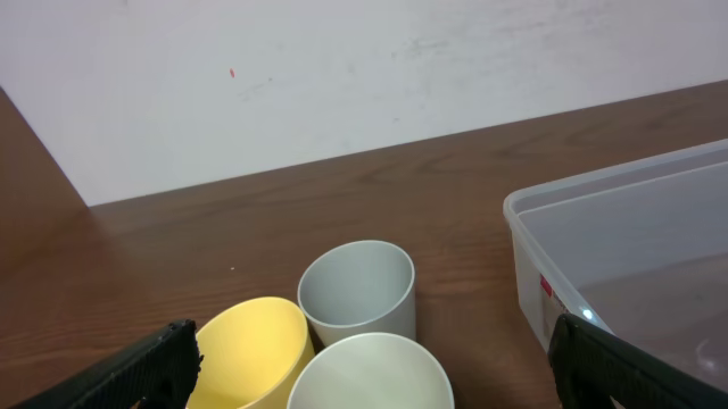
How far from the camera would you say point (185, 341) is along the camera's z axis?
0.090 metres

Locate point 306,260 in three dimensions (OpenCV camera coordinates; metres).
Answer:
(-0.067, 0.061, 0.404)

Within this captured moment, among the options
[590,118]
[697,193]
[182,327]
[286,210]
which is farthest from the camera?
[590,118]

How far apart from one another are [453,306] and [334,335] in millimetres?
132

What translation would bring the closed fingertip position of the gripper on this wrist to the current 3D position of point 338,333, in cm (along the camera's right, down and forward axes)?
(-1.6, 4.0, 11.8)

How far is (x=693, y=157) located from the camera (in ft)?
0.834

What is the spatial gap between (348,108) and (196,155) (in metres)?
0.272

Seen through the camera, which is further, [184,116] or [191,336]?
[184,116]

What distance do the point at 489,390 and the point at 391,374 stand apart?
3.36 inches

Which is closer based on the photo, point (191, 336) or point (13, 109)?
point (191, 336)

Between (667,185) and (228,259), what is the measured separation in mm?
426

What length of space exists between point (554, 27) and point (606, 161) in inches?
8.57

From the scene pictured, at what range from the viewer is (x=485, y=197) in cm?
43.8

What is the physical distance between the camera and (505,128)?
582 millimetres

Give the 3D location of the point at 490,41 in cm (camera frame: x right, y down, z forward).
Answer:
(17.9, -23.8, 53.3)

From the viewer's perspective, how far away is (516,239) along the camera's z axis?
230 millimetres

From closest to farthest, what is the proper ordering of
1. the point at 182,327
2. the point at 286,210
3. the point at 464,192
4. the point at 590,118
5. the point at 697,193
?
the point at 182,327 → the point at 697,193 → the point at 464,192 → the point at 286,210 → the point at 590,118

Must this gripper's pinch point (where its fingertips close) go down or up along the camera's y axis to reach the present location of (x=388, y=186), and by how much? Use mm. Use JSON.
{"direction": "up", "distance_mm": 59}

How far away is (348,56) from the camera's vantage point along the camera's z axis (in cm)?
54.2

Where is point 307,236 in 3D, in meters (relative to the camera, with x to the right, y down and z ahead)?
(-0.072, 0.038, 0.445)

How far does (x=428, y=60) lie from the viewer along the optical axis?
21.51 inches

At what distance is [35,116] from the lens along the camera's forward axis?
0.587 metres

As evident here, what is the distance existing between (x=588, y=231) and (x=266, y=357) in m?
0.251

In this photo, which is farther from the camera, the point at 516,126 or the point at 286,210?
the point at 516,126

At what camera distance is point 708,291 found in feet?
0.891

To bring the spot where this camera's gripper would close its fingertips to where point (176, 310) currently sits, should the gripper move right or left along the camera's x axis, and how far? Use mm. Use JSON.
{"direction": "left", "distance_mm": 196}

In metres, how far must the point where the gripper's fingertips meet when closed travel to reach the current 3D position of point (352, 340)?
0.112
